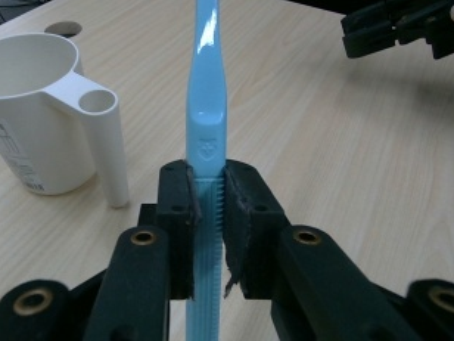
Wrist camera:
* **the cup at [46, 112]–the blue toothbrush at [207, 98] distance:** 13 centimetres
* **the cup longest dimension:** 14 centimetres
